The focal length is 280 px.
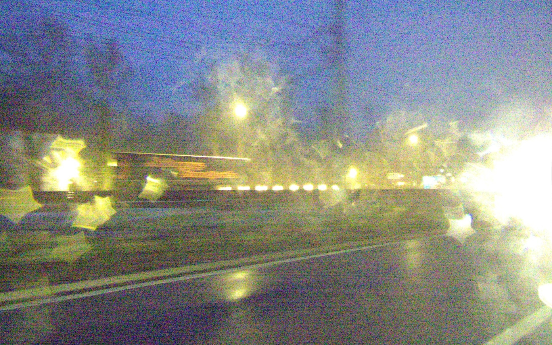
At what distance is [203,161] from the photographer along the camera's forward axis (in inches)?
1172

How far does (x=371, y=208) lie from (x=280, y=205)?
3344 millimetres

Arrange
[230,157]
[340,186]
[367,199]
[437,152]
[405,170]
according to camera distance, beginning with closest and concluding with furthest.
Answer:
[340,186], [367,199], [230,157], [437,152], [405,170]

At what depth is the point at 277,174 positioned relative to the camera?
45962 millimetres

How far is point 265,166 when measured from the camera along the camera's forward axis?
162 feet

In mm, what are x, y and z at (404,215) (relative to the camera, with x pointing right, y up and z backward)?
(4280, -1318, -9556)

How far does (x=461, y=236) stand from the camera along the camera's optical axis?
758cm

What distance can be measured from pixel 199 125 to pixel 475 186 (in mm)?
35949

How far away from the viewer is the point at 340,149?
40.5 ft

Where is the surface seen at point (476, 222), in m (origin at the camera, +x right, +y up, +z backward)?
(6.88, -1.61, -9.83)

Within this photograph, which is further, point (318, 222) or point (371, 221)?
point (371, 221)

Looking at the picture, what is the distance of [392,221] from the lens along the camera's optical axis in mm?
8517

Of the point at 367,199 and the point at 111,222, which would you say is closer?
the point at 111,222

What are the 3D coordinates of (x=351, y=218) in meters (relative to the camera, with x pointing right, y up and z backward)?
(2.24, -1.28, -8.67)

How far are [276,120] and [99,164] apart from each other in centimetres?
2501

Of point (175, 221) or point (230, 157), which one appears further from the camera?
point (230, 157)

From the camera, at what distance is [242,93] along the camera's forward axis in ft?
4.51

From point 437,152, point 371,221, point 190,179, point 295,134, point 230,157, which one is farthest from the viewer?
point 295,134

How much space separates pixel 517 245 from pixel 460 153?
112 ft

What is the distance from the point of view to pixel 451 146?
3601cm

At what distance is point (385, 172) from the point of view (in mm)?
43946

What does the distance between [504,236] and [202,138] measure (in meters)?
40.1

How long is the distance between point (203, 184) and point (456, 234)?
25391 mm
